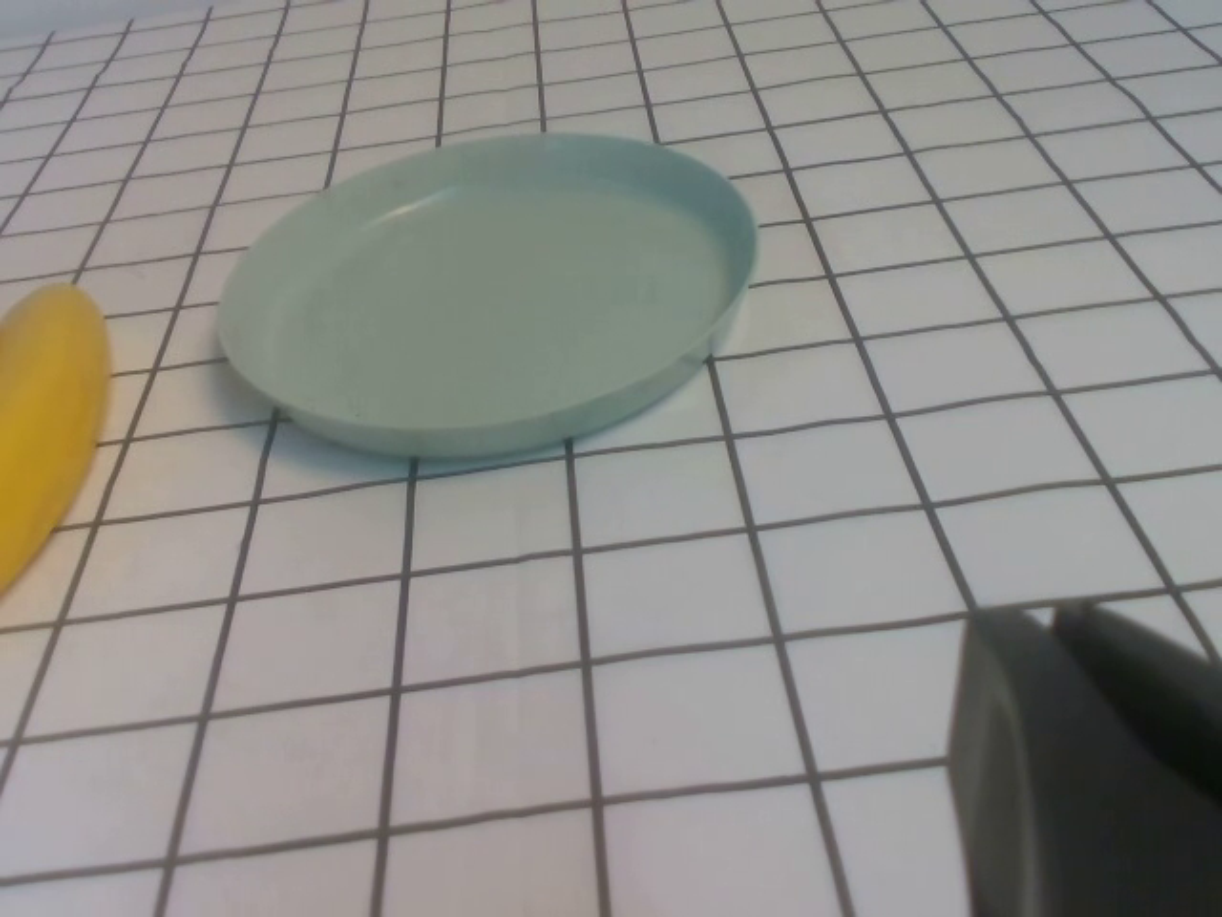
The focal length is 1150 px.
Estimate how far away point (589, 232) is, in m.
0.44
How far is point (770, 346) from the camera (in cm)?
38.5
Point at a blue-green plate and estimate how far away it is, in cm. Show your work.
Pixel: (487, 287)
Endpoints: (230, 363), (756, 232)
Size in pixels = sqrt((756 - 230)**2 + (363 - 232)**2) = 542 px
True size ~ 18.3 cm
Distance from the camera = focal length * true size / size in pixels = 1150 * 18.3 / 542 = 38.8 cm
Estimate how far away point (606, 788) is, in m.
0.27
